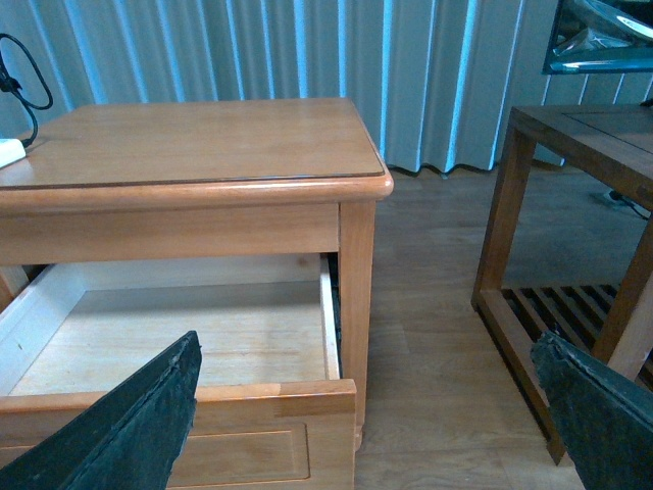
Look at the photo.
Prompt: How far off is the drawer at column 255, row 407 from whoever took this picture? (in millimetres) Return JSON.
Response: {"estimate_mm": 297}

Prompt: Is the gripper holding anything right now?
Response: No, the gripper isn't holding anything.

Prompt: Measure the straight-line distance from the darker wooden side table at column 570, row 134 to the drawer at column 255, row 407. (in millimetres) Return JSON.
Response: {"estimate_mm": 588}

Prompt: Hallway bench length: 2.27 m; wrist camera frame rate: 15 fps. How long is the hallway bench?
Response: The hallway bench is 2.27 m long.

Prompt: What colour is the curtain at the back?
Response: The curtain is light blue.

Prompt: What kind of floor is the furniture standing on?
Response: Wood-look plank floor

